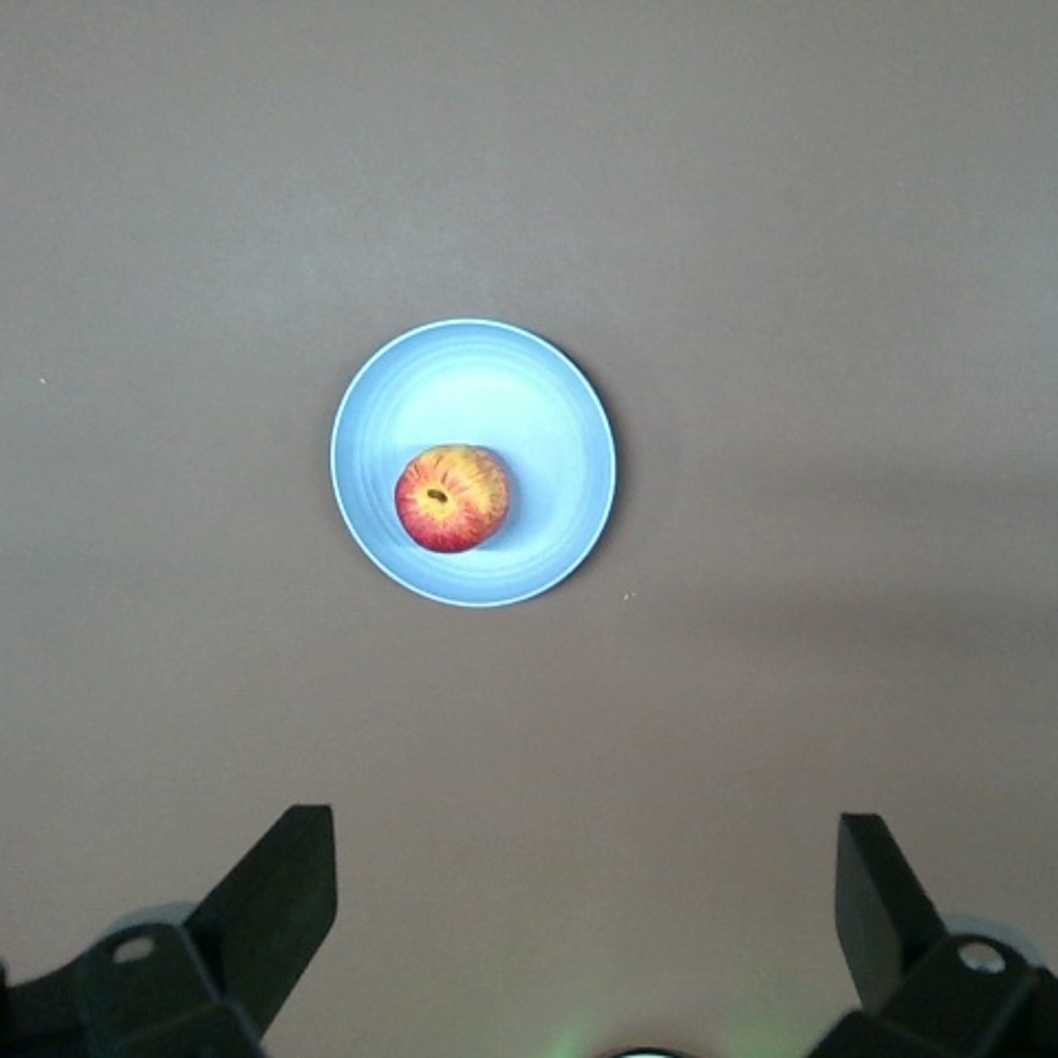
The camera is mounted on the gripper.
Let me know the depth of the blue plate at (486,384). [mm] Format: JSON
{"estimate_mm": 599}
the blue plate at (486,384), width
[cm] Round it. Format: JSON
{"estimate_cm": 20}
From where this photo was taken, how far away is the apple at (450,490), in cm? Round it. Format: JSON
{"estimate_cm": 56}
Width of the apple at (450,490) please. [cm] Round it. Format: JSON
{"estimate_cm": 7}
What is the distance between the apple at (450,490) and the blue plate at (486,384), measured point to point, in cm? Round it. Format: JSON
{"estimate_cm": 9}
